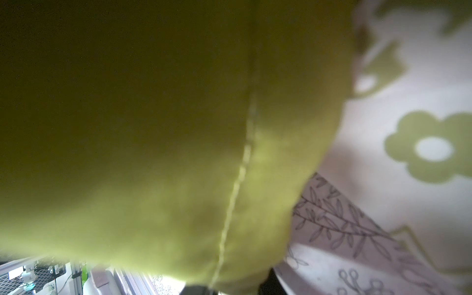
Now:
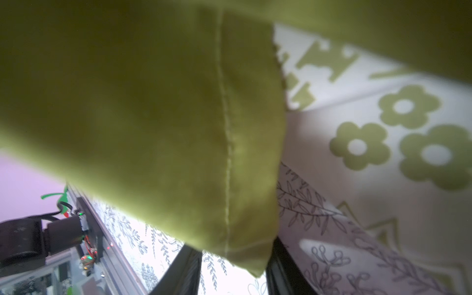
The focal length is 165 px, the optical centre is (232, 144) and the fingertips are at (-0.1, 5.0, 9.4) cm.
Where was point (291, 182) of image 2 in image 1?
[316, 189]
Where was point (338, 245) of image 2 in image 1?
[377, 273]
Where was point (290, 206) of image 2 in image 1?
[313, 218]
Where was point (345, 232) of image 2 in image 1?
[389, 259]
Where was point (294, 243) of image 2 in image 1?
[316, 261]
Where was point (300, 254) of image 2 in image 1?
[323, 274]
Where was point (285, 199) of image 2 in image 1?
[307, 208]
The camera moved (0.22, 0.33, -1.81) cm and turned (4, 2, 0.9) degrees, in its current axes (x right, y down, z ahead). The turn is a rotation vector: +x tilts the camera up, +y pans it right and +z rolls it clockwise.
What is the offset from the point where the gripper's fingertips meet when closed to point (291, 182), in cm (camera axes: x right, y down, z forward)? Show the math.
Same point in image 1: (316, 189)
Lens distortion: small
Corrected for the turn = (316, 189) rotated by (-4, -2, -0.9) degrees = (311, 199)
Shift in x = 311 - 291 = 20 px
Pixels from centre = 311 - 232 = 79 px
Depth = (focal length * move right - pixels from centre * move ahead) / shift = (165 * 0.22 - 79 * (-1.81)) / 20 = (36.3 - (-142.99)) / 20 = 179.29 / 20 = 9.0 cm
Right of the camera = (x - centre x) * depth / focal length = (291 - 232) * 9.0 / 165 = 3.2 cm
Down from the camera = (y - centre y) * depth / focal length = (182 - 144) * 9.0 / 165 = 2.1 cm
Offset = (right, down, depth) - fingertips = (3.2, 2.1, 9.0) - (-0.1, 5.0, 9.4) = (3.3, -2.9, -0.4) cm
If I closed now, would that point be between the fingertips? no
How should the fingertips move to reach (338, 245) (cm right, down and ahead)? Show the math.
Same point in image 1: (377, 273)
Lens distortion: small
Corrected for the turn = (377, 273) rotated by (-4, -2, -0.9) degrees = (377, 286)
Shift in y = 286 - 245 = 41 px
Pixels from centre = 286 - 144 = 142 px
Depth = (focal length * move down - pixels from centre * move ahead) / shift = (165 * 0.33 - 142 * (-1.81)) / 41 = (54.45 - (-257.02)) / 41 = 311.47 / 41 = 7.6 cm
Right of the camera ≈ 4.9 cm
Down from the camera ≈ 4.4 cm
Offset = (right, down, depth) - fingertips = (4.9, 4.4, 7.6) - (-0.1, 5.0, 9.4) = (5.0, -0.6, -1.8) cm
If I closed now, would that point be between the fingertips? maybe
